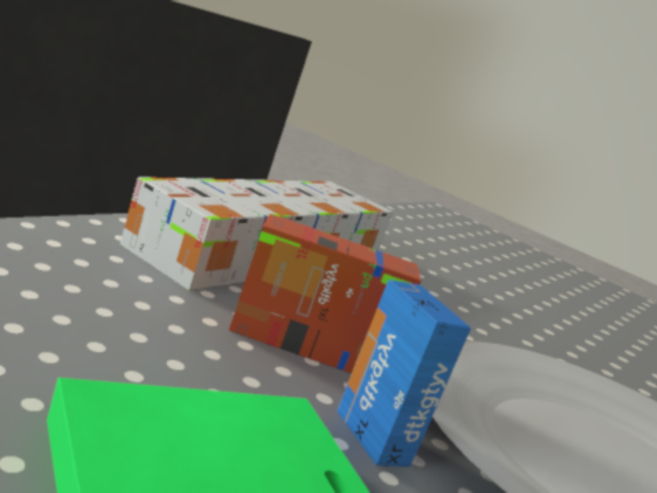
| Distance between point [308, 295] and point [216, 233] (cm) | 8 cm |
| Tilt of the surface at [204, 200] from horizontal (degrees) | 0 degrees |
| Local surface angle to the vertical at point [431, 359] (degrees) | 0 degrees |
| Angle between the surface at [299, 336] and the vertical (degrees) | 0 degrees |
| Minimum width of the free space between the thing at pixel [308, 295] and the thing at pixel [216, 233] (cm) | 3 cm |
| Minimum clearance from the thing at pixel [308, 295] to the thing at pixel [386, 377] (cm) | 4 cm |
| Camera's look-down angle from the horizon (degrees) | 16 degrees |
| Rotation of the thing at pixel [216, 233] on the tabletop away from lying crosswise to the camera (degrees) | 55 degrees |
